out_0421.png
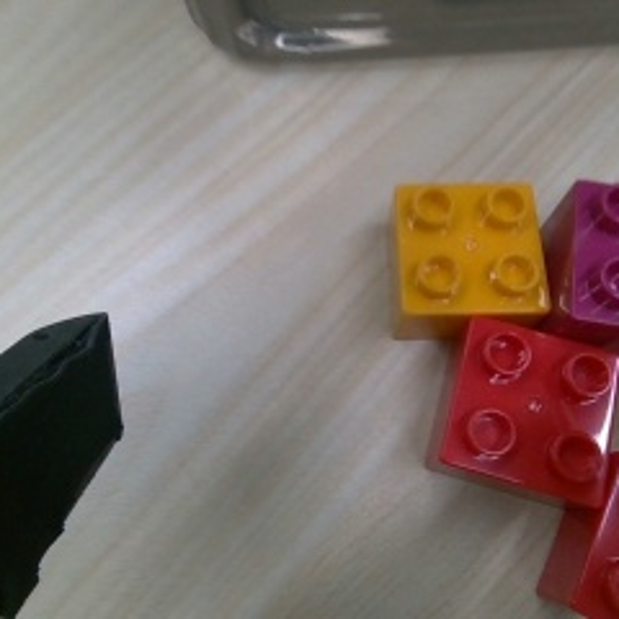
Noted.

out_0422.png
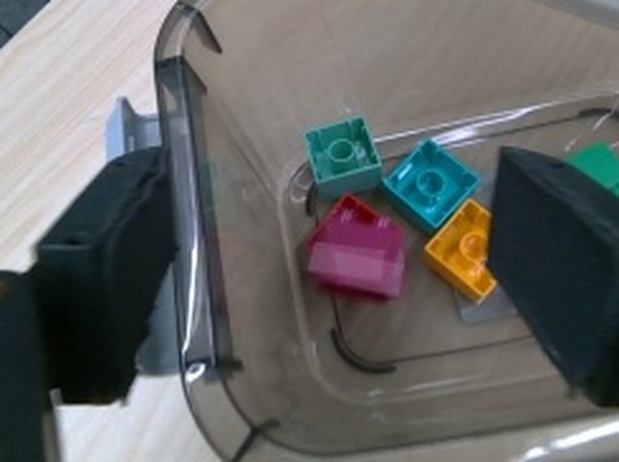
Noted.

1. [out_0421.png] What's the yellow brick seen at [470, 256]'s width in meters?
0.032 meters
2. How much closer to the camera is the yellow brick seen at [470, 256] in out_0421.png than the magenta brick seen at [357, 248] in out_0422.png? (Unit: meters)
0.128 meters
